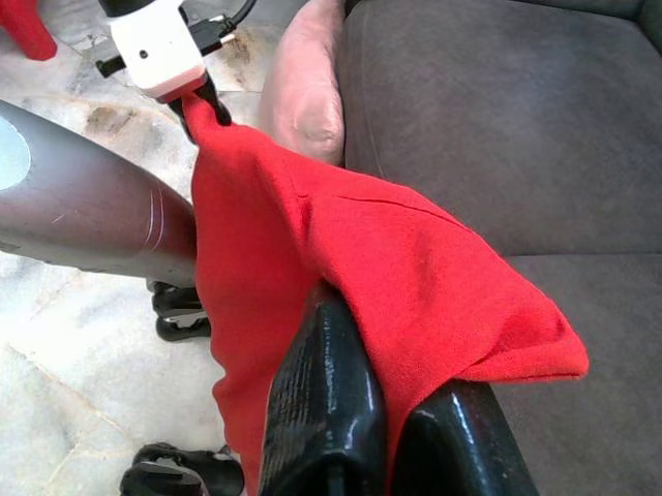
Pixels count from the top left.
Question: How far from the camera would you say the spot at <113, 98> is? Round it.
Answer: 105cm

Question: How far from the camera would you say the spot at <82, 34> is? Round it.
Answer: 114cm

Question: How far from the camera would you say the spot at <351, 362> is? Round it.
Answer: 6cm

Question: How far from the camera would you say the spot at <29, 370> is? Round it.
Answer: 76cm

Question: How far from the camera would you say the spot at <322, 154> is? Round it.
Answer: 75cm

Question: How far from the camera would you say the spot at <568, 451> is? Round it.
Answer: 38cm

